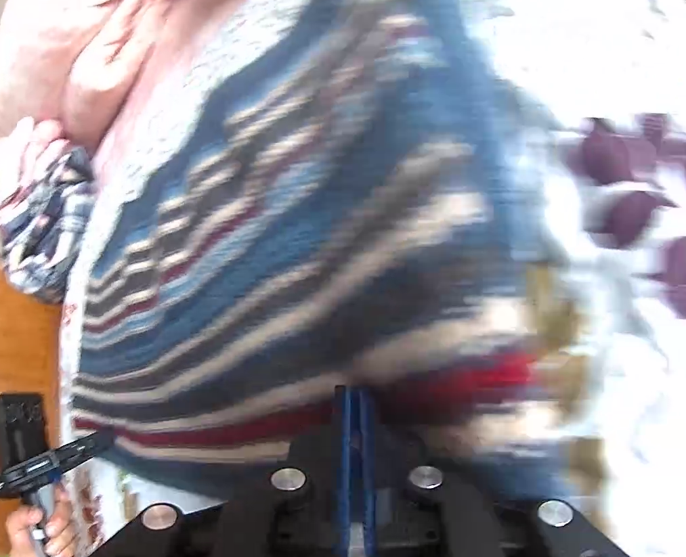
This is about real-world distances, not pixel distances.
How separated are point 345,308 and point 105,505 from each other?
425 millimetres

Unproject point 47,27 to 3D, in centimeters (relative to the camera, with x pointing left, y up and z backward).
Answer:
(54.2, 46.2, -51.2)

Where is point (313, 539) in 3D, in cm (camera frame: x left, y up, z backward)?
(0.5, -4.6, -6.3)

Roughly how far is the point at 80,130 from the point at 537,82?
94.9 cm

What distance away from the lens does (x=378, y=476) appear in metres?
0.079

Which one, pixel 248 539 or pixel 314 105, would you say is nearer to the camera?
pixel 248 539

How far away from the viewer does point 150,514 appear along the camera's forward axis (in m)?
0.062

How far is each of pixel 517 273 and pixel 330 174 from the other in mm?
93

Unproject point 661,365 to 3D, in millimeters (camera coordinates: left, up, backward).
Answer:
(-68, -18, -68)

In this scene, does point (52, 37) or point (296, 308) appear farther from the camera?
point (52, 37)

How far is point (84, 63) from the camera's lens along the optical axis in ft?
2.008

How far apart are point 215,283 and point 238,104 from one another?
124mm

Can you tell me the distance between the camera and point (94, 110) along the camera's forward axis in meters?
0.703

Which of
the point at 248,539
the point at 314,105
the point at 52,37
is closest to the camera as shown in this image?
the point at 248,539

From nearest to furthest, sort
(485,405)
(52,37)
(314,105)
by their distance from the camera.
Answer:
1. (485,405)
2. (314,105)
3. (52,37)

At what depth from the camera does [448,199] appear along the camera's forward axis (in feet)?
0.403

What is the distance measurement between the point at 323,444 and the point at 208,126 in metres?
0.263

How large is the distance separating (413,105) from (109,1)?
2.693 ft

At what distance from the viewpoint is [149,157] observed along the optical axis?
0.413 metres

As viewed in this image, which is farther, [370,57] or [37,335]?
[37,335]

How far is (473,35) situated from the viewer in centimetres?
12.5

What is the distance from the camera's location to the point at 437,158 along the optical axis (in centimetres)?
12.9

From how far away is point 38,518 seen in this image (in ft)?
1.000
